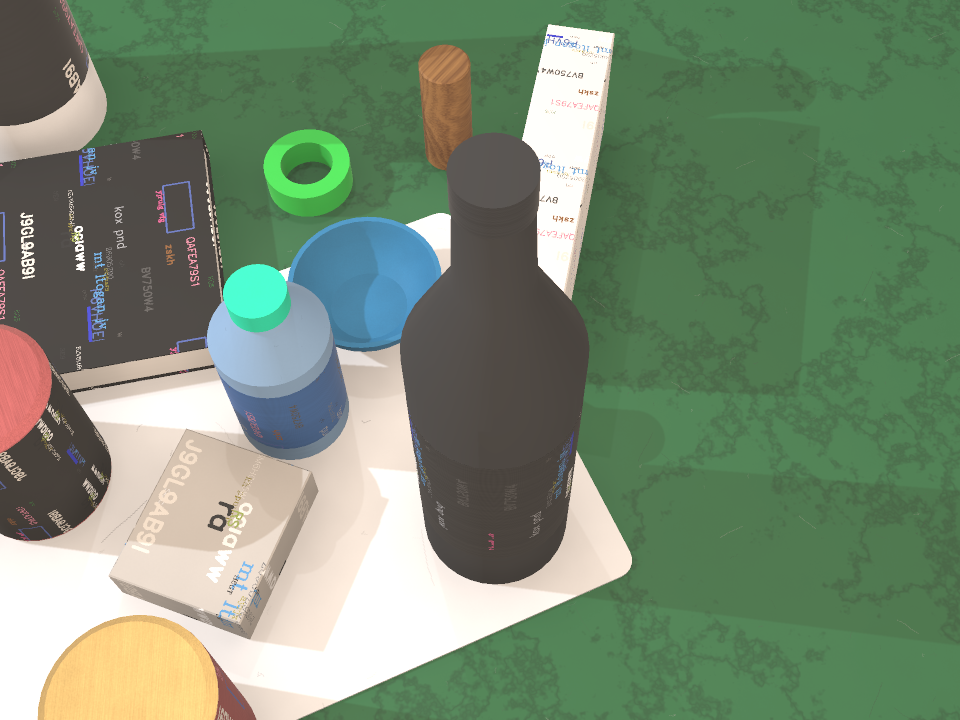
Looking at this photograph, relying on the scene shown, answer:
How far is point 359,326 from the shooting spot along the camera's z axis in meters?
0.703

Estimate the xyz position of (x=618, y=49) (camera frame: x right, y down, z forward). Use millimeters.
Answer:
(92, -206, 809)

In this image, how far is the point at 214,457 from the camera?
63.8 centimetres

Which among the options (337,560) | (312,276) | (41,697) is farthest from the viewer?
(312,276)

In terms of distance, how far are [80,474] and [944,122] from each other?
56.4cm

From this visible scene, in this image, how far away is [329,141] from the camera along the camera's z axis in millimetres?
751

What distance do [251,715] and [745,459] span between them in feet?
0.958

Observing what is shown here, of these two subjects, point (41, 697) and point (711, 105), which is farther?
point (711, 105)

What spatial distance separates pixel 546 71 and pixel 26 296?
322 mm

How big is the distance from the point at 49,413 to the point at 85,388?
0.393 ft

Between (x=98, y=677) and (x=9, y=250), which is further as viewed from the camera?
(x=9, y=250)

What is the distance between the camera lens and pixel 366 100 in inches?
31.13

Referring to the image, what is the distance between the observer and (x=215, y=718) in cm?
49.9

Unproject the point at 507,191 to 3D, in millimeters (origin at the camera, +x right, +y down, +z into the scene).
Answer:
(9, -53, 382)

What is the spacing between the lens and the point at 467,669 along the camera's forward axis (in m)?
0.613

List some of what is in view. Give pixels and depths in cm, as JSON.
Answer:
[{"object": "bowl", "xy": [366, 278], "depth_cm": 71.9}, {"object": "box", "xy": [216, 533], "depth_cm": 61.8}]

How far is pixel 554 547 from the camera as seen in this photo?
2.061 ft

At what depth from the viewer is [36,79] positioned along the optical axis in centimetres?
71.2
